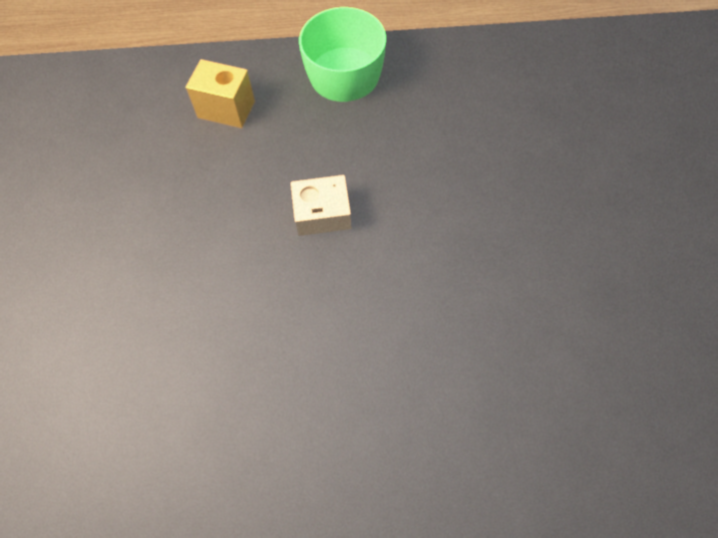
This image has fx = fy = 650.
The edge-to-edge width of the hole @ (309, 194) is 0.9 inches.
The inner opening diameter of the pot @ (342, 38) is 4.3 inches.
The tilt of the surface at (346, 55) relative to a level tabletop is 0 deg.
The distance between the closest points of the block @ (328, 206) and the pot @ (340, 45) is 5.5 inches.
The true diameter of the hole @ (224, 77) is 1.0 inches.
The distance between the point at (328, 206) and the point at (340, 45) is 11.4 inches.
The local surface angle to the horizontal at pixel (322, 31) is 84 deg.
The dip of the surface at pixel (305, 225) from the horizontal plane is 90 deg.
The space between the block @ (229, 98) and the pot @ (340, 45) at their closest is 3.0 inches.
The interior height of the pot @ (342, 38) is 2.5 inches.
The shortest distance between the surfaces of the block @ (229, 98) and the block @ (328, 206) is 5.3 inches.
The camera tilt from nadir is 26 deg.
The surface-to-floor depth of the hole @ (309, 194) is 0.3 inches.
